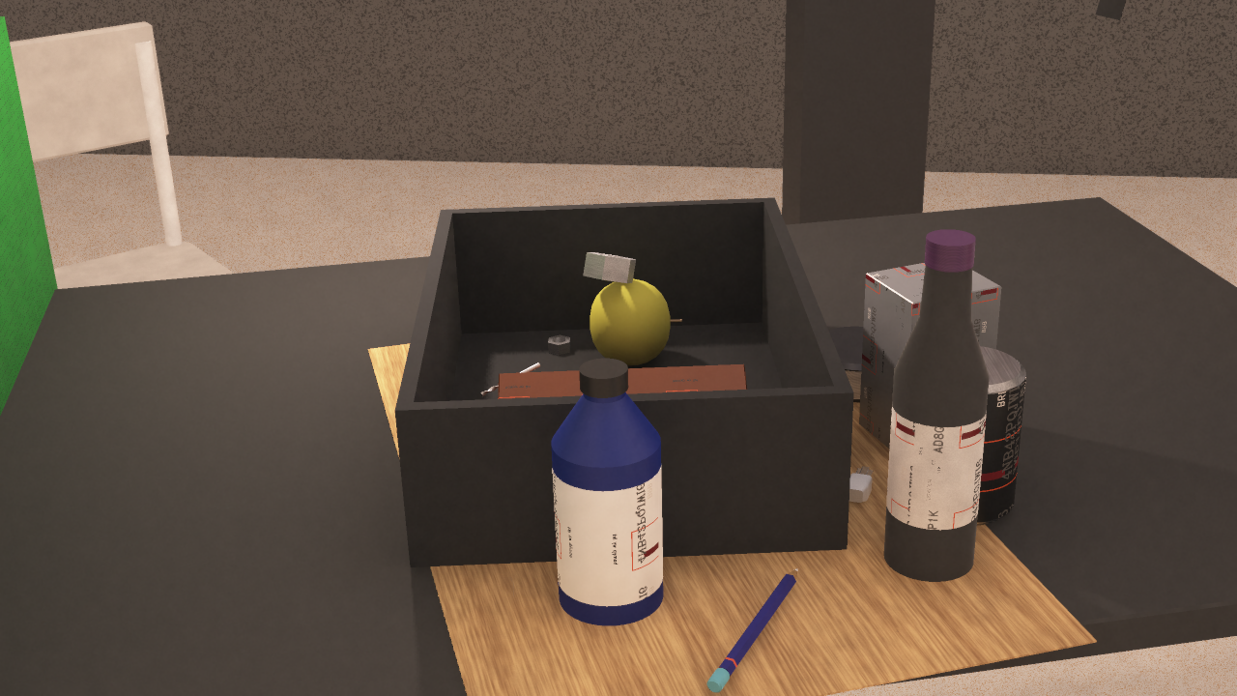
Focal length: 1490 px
the plug at 860,484 depth from viewpoint - 1.08 m.
measured depth of the nut at 609,268 - 1.24 m.
point 270,213 distance from lens - 4.21 m.
